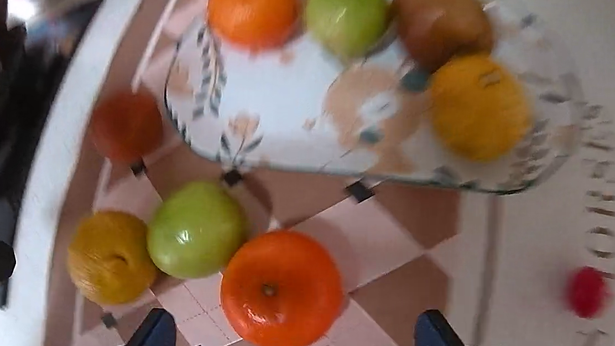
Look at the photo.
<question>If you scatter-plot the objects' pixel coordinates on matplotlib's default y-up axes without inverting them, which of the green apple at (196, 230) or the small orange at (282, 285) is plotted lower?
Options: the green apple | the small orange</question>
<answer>the green apple</answer>
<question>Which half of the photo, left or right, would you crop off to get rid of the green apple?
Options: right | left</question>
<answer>left</answer>
